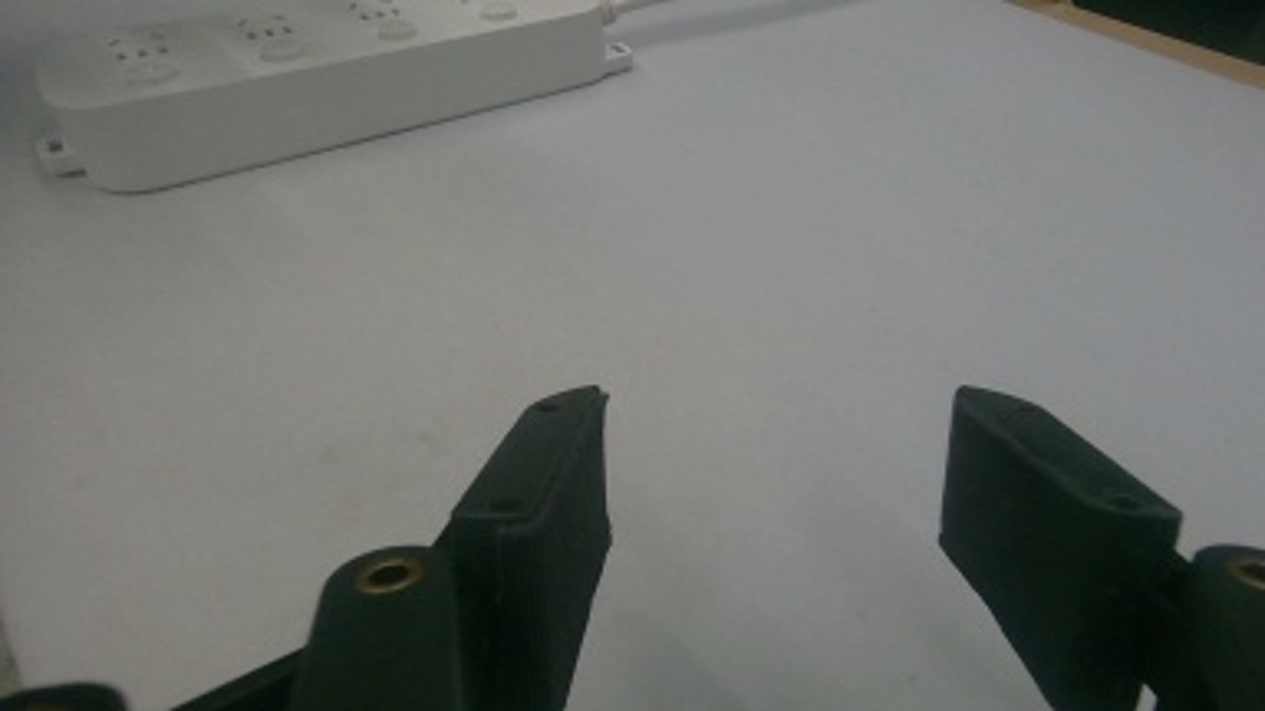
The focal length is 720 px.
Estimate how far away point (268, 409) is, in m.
0.183
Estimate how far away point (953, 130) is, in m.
0.308
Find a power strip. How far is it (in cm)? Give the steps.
Pixel: (192, 100)
Edges: (58, 122), (601, 35)
Span in the image = sqrt((601 - 58)^2 + (122 - 35)^2) = 550 px
True span ≈ 19.5 cm
Depth = focal length * true span / span in the image = 720 * 19.5 / 550 = 25.5 cm
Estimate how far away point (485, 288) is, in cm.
22.1
